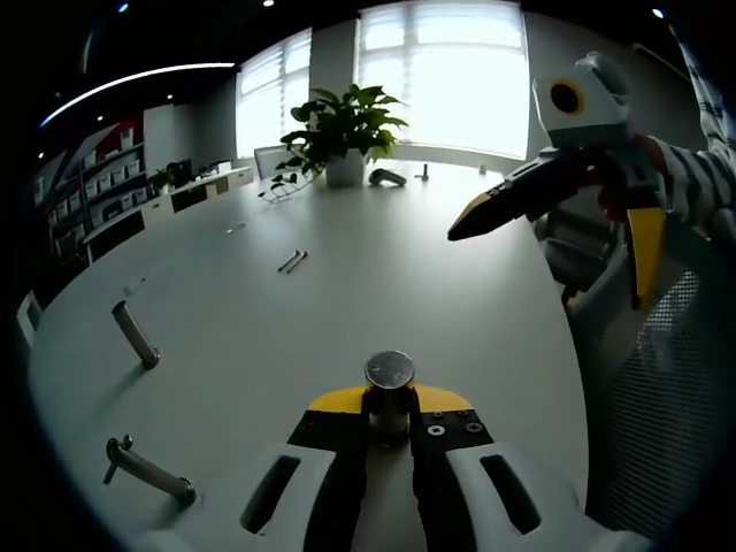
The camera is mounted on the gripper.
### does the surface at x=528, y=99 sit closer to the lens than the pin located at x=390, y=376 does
No

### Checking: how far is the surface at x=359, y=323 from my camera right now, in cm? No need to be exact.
21cm

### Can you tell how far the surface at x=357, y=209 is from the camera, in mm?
510mm

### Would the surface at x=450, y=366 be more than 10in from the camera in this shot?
No

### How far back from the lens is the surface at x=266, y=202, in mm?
606mm

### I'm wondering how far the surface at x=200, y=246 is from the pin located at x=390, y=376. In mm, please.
460mm

